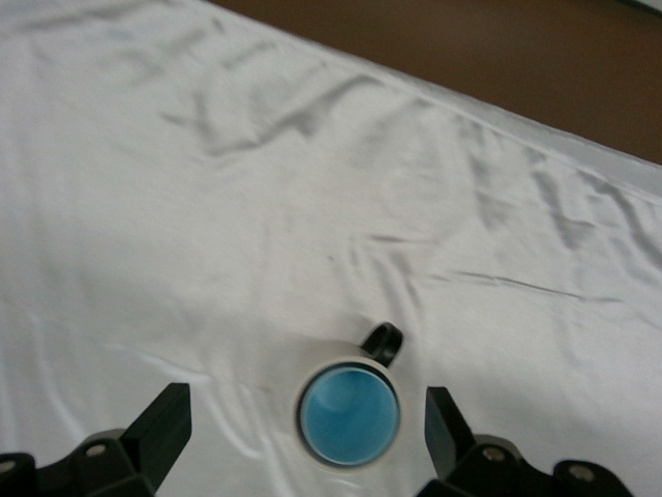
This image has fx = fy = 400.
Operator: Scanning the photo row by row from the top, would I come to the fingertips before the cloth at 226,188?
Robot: No.
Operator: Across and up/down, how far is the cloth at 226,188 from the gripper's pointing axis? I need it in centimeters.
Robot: Left 9.8 cm / up 10.5 cm.
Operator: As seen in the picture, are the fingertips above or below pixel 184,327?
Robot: Below.
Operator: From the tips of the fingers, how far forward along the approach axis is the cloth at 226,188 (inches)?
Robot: 9.6 in.
